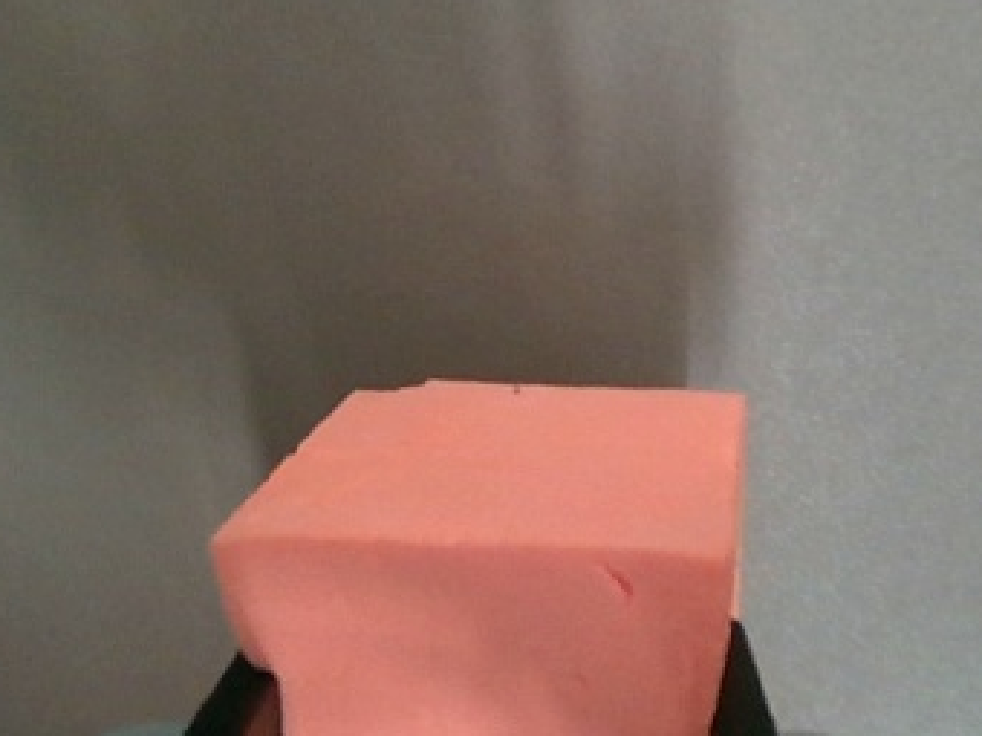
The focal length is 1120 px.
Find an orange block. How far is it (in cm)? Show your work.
Position in the image: (483, 575)
Opposite edges: (271, 668), (718, 684)
Apparent size = √((718 − 271)² + (684 − 668)²) = 447 px
Real size ≈ 5.3 cm
Distance from the camera = focal length × real size / apparent size = 1120 × 5.3 / 447 = 13.3 cm
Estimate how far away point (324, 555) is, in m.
0.13
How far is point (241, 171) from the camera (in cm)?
19.7
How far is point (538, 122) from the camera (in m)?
0.19
